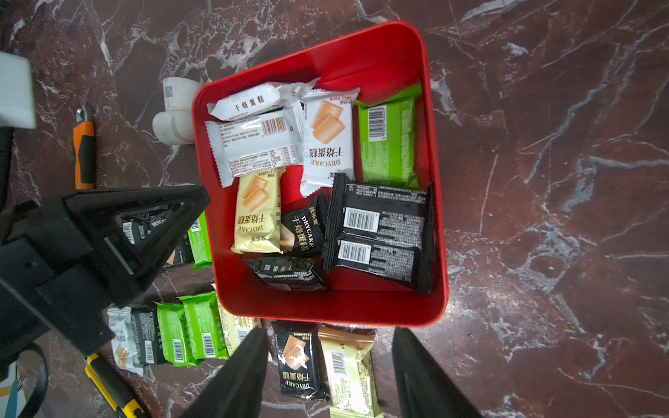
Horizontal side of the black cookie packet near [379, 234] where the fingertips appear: left
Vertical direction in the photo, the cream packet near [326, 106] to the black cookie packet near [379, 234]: down.
